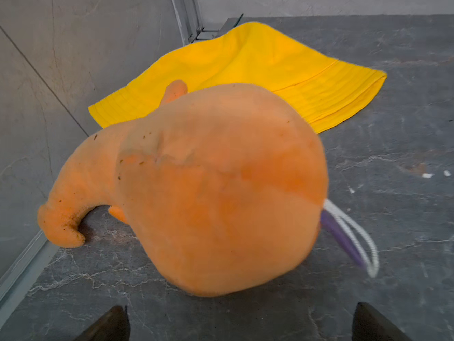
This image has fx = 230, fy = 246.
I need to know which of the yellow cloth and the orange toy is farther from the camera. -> yellow cloth
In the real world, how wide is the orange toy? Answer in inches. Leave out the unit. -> 3.8
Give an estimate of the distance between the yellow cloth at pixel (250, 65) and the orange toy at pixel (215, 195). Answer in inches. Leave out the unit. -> 7.6
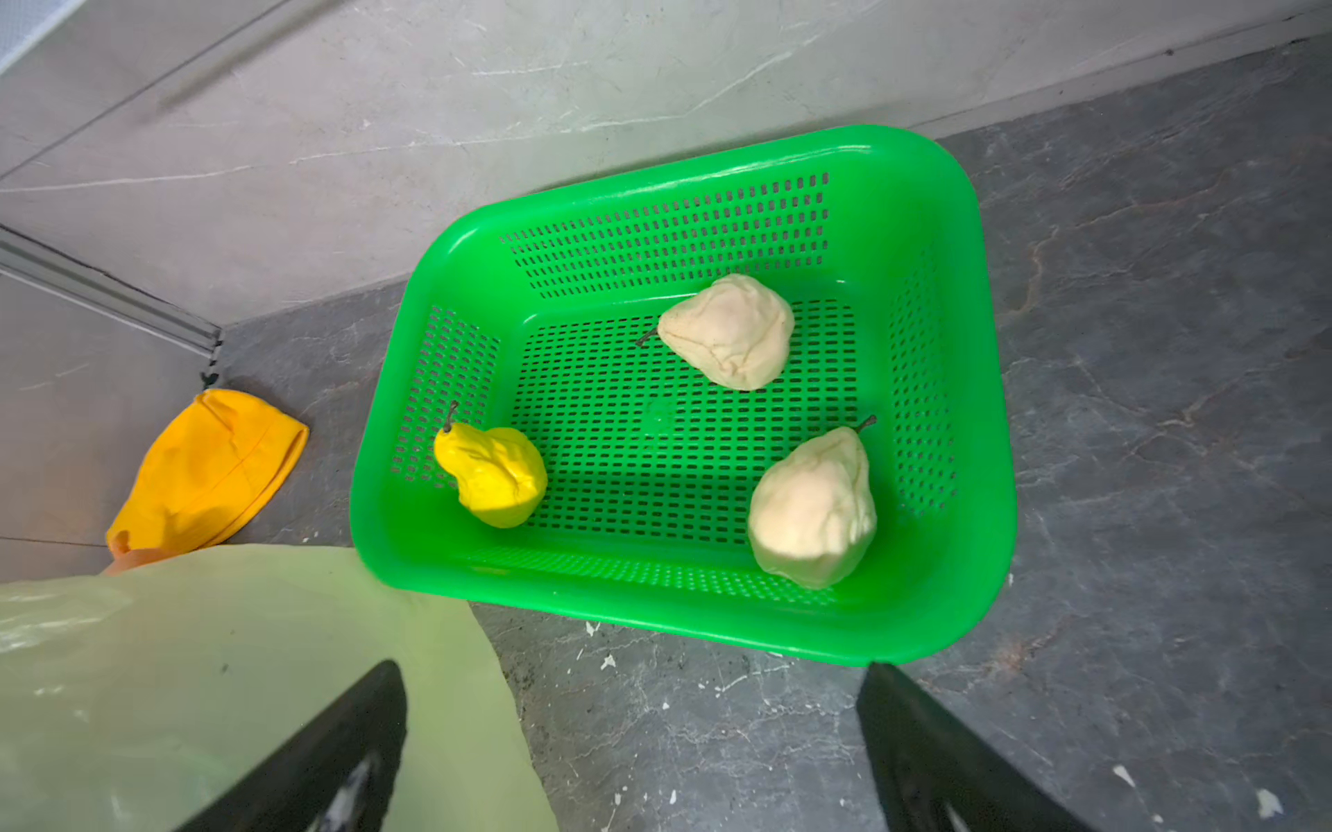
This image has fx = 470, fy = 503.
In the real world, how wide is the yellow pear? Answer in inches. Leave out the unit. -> 3.3
